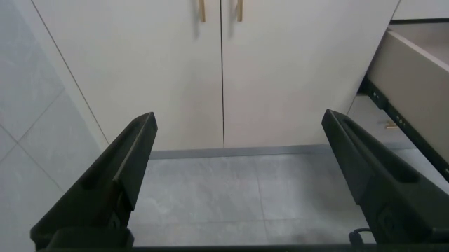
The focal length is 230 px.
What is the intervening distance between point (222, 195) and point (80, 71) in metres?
0.618

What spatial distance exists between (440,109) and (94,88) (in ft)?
2.736

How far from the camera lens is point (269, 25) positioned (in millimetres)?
553

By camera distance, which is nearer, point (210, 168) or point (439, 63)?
point (439, 63)

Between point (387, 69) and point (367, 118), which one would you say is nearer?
point (387, 69)

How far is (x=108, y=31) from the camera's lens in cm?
53.8

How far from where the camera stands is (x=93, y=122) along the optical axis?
729 millimetres

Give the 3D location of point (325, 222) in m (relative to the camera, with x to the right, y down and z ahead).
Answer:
(0.354, 0.333, 0.796)

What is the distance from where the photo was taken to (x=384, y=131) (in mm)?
855

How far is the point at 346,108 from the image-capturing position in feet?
2.490

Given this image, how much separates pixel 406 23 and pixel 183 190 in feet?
2.826

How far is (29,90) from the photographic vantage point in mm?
508

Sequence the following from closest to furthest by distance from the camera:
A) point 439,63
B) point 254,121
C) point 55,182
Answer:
1. point 439,63
2. point 55,182
3. point 254,121

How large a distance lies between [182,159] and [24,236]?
1.835 ft

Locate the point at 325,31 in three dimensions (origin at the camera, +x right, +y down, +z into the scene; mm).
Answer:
(252, -244, 569)

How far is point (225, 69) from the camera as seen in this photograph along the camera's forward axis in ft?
2.078

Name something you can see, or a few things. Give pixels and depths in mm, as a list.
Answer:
- cabinet doors [224, 70]: 635 mm

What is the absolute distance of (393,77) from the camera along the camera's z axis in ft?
1.901
